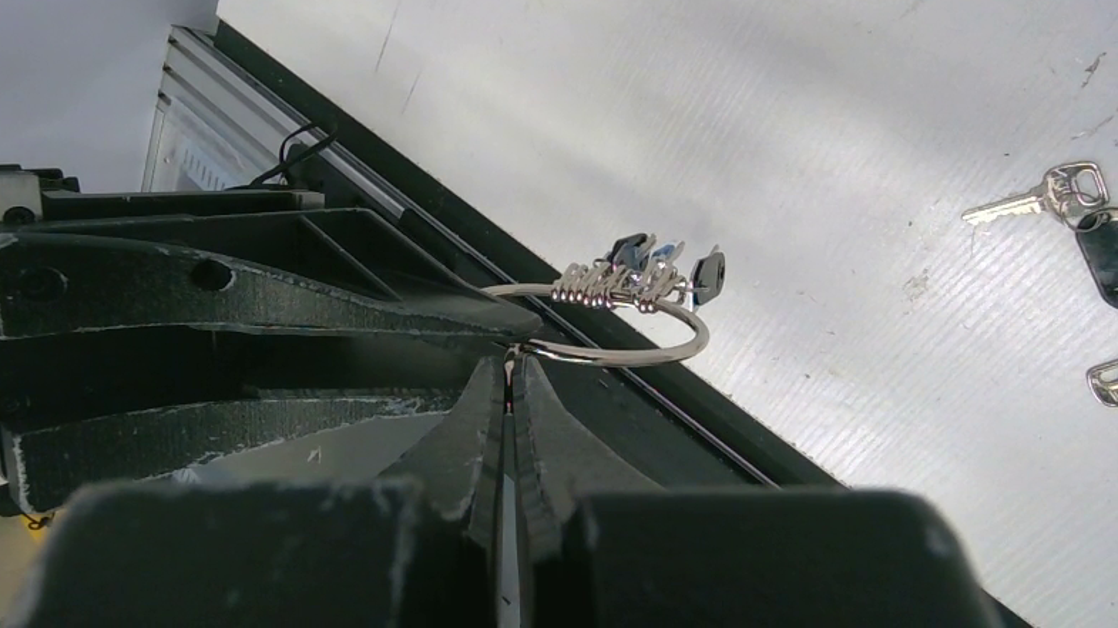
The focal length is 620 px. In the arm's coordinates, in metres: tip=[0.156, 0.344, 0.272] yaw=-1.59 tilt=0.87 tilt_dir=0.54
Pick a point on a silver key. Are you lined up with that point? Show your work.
Silver key: at (1057, 197)
Where the gripper would land if it went straight down: (743, 258)
Gap right in the picture ≈ 0.138 m
Gap up in the picture ≈ 0.038 m
Picture right, in the arm's axes = (cos(yaw), sin(yaw)) = (cos(-1.59), sin(-1.59)) = (-0.019, -1.000)
Picture up, in the arm's axes = (-sin(yaw), cos(yaw)) = (1.000, -0.019)
Move = gap right · picture right + gap up · picture up = 0.138 · (-0.019, -1.000) + 0.038 · (1.000, -0.019) = (0.035, -0.139) m
New position = tip + move = (0.156, 0.344) + (0.035, -0.139) = (0.191, 0.205) m
Distance to move = √(0.035² + (-0.139)²) = 0.143 m
Lined up (within 0.02 m)? 0.143 ≥ 0.02, so no
